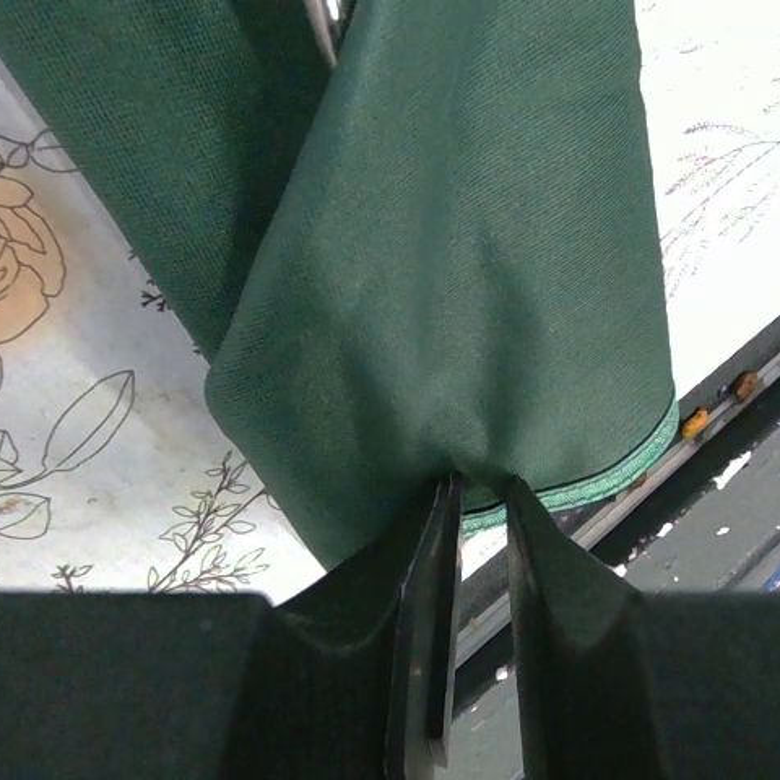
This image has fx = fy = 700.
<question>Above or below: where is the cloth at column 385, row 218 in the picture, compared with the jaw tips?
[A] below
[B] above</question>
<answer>B</answer>
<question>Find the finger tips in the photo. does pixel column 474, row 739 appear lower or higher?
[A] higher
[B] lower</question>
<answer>B</answer>
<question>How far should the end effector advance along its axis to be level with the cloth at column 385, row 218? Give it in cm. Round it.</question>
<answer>1 centimeter</answer>
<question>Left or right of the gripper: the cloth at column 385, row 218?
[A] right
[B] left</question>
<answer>B</answer>
